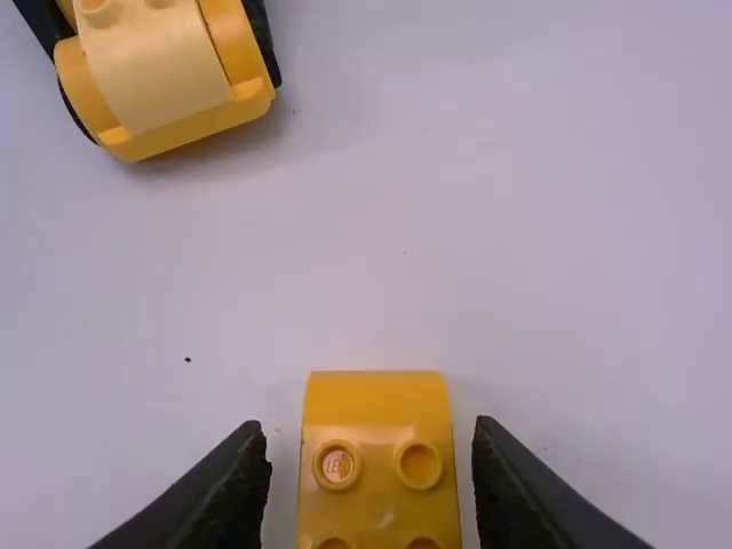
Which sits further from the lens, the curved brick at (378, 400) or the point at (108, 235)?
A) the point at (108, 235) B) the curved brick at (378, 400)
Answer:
A
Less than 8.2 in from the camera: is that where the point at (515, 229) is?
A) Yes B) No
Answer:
A
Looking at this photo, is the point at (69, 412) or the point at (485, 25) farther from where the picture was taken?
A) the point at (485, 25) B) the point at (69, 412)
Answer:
A
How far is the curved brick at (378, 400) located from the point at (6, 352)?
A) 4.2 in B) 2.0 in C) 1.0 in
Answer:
A
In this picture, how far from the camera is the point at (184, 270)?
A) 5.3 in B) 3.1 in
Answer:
A
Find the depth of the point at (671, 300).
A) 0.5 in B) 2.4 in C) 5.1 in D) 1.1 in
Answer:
C
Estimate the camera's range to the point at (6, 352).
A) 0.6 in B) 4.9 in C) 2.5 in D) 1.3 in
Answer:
B
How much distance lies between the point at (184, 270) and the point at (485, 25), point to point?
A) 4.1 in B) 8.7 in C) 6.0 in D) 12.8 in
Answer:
C
